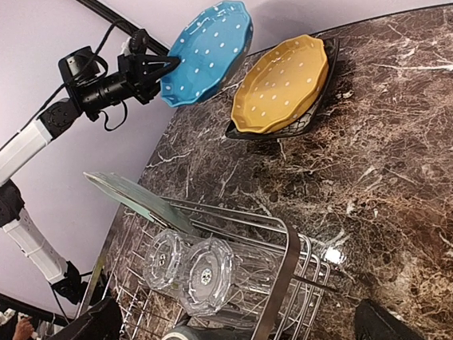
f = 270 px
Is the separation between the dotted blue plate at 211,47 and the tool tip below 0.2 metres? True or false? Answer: false
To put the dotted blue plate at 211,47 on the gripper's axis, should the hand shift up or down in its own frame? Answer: up
